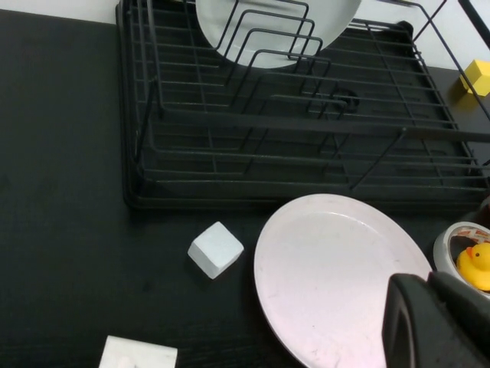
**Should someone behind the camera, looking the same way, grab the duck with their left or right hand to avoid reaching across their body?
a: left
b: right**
b: right

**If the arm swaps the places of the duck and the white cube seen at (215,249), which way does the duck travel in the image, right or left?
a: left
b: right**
a: left

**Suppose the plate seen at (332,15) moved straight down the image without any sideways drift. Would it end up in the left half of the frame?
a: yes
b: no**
b: no

